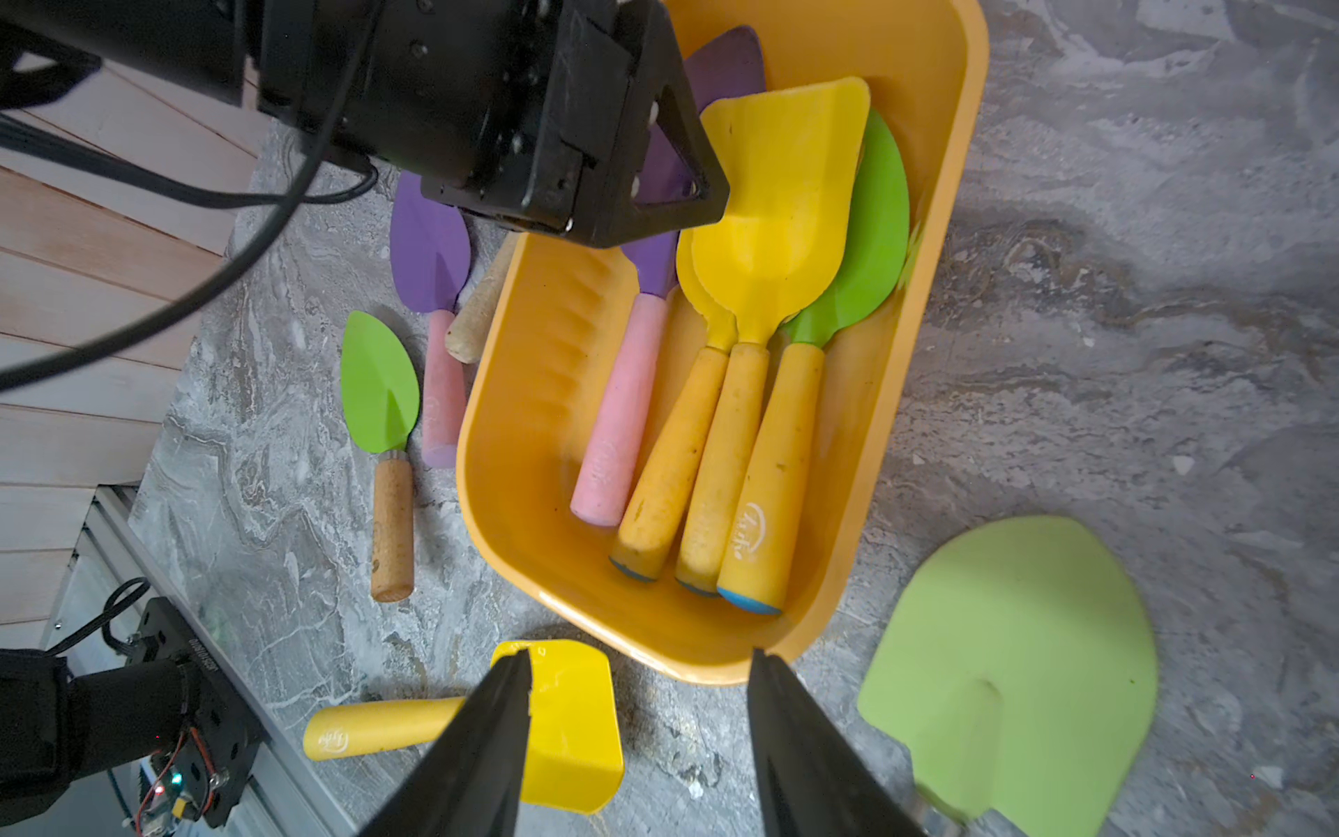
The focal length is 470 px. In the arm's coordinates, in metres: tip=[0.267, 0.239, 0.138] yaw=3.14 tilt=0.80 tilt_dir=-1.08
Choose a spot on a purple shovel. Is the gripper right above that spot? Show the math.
Purple shovel: at (616, 448)
Where the gripper would land: (744, 616)
Error right in the image ≈ -0.061 m
Error up in the image ≈ 0.062 m
Image right, in the arm's axes = (cos(yaw), sin(yaw)) = (cos(3.14), sin(3.14)) = (-1.000, 0.002)
Image up, in the arm's axes = (-sin(yaw), cos(yaw)) = (-0.002, -1.000)
Move = error right · image right + error up · image up = -0.061 · (-1.000, 0.002) + 0.062 · (-0.002, -1.000) = (0.061, -0.062) m
Target = tip + move = (0.267, 0.239) + (0.061, -0.062) = (0.328, 0.177) m
Length of the move = √(0.061² + (-0.062)²) = 0.087 m
Lined up (within 0.02 m)? 0.087 ≥ 0.02, so no
